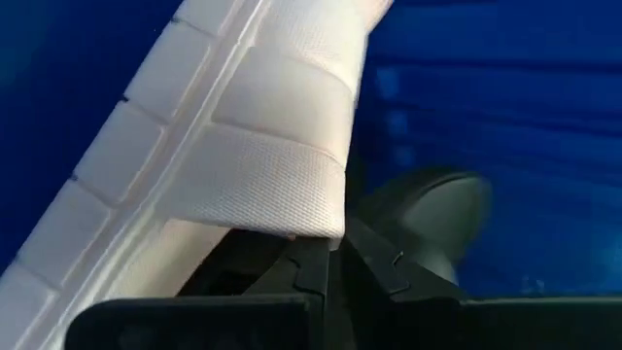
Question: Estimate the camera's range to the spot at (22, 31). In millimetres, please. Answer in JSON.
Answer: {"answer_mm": 102}

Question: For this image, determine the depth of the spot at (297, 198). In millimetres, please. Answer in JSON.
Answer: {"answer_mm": 89}

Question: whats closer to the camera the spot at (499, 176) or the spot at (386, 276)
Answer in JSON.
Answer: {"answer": "spot at (386, 276)"}

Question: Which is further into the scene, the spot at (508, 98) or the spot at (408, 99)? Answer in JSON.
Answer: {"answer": "spot at (408, 99)"}

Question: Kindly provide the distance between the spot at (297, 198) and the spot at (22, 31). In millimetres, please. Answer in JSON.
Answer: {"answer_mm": 105}

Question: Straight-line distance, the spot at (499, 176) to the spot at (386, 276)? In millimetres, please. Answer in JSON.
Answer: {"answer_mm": 161}

